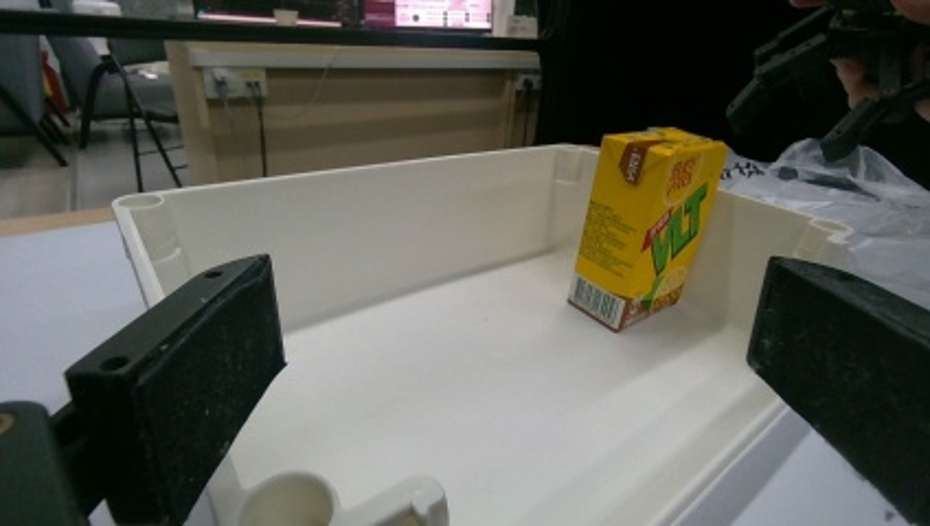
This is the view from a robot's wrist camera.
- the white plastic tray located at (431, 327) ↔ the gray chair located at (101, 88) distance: 299.7 cm
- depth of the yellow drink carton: 24.4 cm
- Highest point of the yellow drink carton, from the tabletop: 11.1 cm
